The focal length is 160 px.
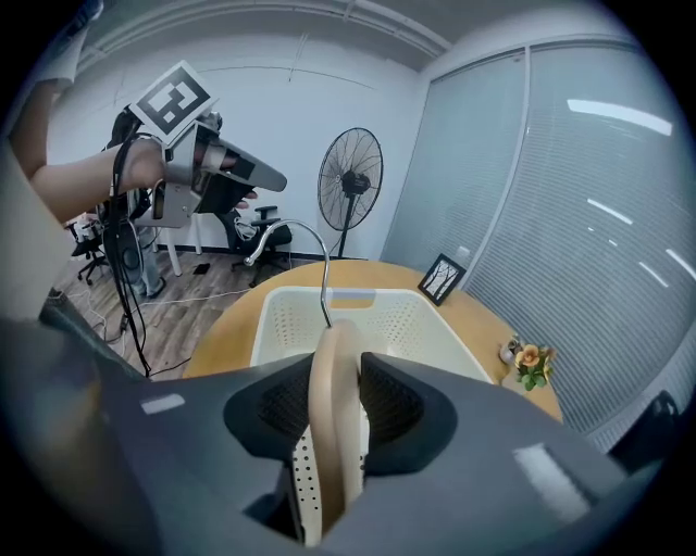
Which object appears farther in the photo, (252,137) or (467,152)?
(252,137)

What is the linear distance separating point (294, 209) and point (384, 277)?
55.56 inches

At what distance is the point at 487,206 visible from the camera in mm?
713

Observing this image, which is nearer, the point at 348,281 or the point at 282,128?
the point at 348,281

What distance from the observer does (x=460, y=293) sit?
604mm

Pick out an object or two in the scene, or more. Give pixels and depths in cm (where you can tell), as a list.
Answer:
- basket (271, 317): 19.6 cm
- hanger (333, 379)

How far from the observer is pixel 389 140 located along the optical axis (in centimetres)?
134.2

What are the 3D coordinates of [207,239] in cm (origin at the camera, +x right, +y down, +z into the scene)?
(-167.2, -42.6, 160.7)

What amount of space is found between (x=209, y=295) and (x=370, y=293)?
1.577m

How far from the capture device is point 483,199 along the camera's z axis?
28.87 inches

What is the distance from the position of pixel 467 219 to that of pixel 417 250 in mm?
505

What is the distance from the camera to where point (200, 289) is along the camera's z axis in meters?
1.234

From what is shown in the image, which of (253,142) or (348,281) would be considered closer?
(348,281)

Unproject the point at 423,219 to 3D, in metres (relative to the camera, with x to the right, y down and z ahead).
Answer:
(0.631, -0.452, 1.241)

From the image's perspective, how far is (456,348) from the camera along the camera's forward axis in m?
0.189

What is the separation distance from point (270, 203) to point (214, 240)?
0.854 m

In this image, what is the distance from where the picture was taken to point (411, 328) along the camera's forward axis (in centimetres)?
28.4

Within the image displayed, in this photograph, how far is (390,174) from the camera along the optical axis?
1.505 meters
